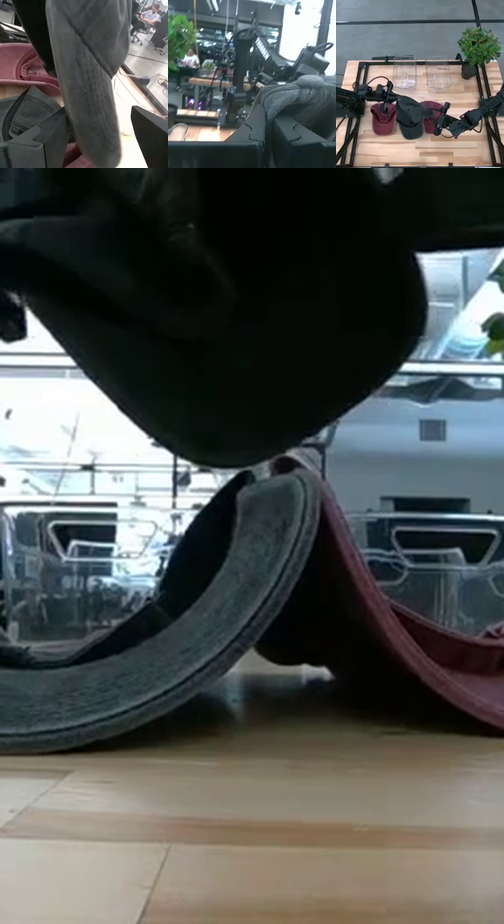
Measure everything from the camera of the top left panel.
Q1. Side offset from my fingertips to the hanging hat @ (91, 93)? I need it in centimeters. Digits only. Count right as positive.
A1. -0.8

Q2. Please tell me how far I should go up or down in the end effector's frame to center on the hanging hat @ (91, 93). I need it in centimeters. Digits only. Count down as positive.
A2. -2.0

